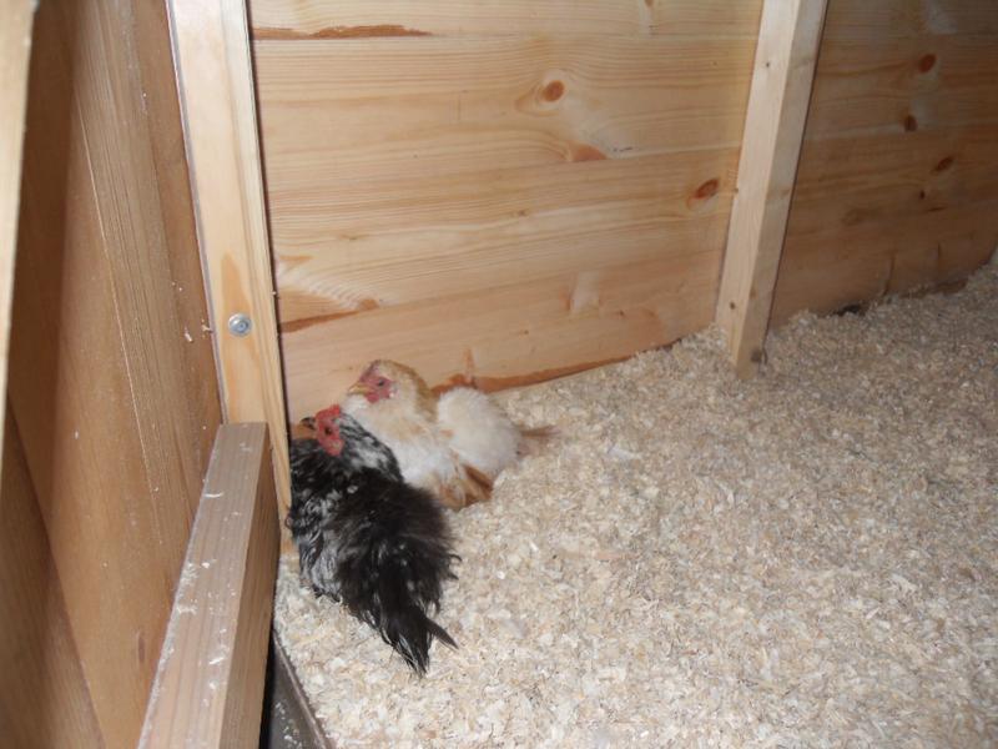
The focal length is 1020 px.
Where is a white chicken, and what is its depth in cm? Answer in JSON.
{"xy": [440, 432], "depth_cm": 122.0}
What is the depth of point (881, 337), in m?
1.58
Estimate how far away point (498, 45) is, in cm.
112.0
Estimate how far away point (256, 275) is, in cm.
99.0
